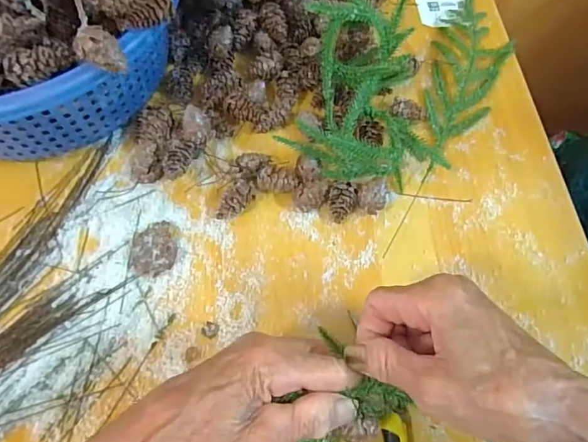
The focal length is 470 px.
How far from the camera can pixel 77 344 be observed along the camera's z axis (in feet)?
1.140

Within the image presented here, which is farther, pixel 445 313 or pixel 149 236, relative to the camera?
pixel 149 236

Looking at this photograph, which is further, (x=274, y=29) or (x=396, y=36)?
(x=274, y=29)

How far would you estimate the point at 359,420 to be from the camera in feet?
0.874

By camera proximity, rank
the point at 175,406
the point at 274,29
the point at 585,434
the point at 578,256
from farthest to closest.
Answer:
the point at 274,29, the point at 578,256, the point at 175,406, the point at 585,434

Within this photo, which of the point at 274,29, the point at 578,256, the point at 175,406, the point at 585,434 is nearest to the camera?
the point at 585,434

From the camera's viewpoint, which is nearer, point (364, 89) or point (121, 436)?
point (121, 436)

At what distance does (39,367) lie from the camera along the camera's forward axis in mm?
342

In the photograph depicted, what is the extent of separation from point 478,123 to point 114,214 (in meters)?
0.331

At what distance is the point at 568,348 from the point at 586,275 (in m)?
0.064

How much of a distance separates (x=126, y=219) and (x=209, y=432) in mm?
215

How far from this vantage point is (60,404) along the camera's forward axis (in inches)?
13.16

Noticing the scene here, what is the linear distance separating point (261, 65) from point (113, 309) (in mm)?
242

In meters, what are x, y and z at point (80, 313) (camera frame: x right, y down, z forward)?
(-0.151, 0.065, 0.357)

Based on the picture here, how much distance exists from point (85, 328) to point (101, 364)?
0.028 m

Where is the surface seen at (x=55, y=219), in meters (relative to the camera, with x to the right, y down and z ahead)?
(-0.188, -0.003, 0.396)

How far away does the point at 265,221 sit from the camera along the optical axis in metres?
0.389

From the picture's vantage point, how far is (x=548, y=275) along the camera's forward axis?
0.359 meters

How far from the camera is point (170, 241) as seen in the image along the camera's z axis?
0.376 meters

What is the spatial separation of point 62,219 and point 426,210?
0.971 feet

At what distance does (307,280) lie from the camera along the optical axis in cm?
36.6

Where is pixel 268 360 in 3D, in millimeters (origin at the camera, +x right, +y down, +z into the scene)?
(-12, 69, 243)

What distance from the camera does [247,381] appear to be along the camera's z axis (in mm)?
236
